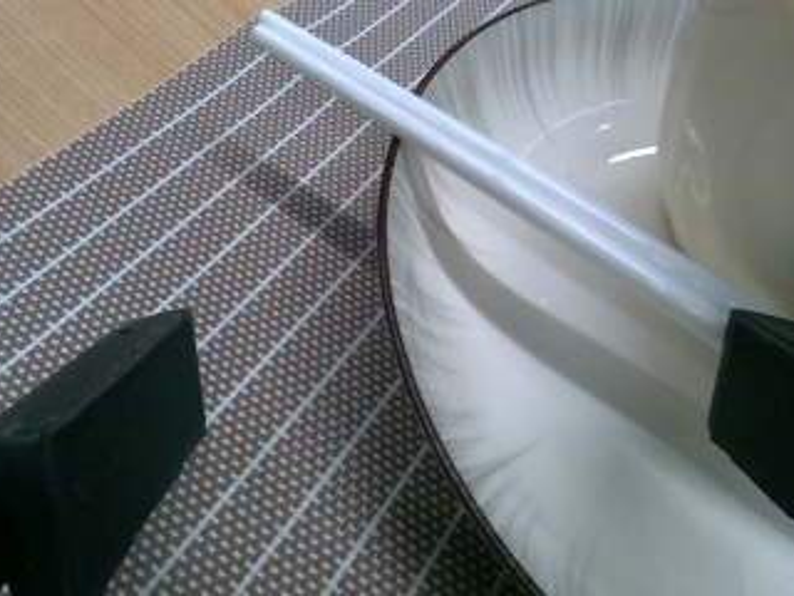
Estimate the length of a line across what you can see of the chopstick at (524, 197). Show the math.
True size ≈ 10.5 cm
Opposite edges: (251, 34), (727, 318)
Size in the image = sqrt((727 - 251)^2 + (318 - 34)^2) = 554 px
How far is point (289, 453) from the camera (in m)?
0.11
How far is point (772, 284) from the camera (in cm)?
8.5
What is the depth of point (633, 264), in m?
0.10
